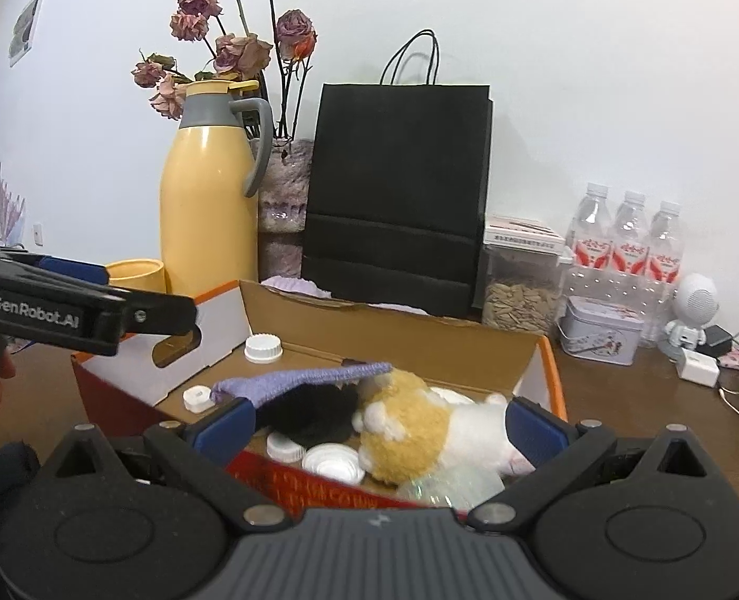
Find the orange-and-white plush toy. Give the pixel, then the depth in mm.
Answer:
(425, 437), 217 mm

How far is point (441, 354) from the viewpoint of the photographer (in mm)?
371

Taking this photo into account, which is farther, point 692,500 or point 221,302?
point 221,302

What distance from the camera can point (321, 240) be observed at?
0.579m

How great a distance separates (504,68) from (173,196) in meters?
0.510

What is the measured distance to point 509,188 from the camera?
1.840 ft

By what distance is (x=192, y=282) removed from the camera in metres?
0.466

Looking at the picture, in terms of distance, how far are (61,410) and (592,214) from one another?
0.684 metres

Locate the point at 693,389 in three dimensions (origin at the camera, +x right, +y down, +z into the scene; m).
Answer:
(0.419, 0.115, 0.371)

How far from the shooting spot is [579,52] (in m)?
0.451

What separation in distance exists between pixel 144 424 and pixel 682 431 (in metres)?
0.257

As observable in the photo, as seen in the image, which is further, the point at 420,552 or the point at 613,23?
the point at 613,23

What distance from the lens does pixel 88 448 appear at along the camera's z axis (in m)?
0.069

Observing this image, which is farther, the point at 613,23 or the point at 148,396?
the point at 613,23

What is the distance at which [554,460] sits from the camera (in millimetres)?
71

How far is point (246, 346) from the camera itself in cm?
39.9

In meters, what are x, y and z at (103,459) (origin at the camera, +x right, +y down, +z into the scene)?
(-0.057, 0.033, 0.064)

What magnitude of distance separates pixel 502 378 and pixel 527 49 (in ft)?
1.616
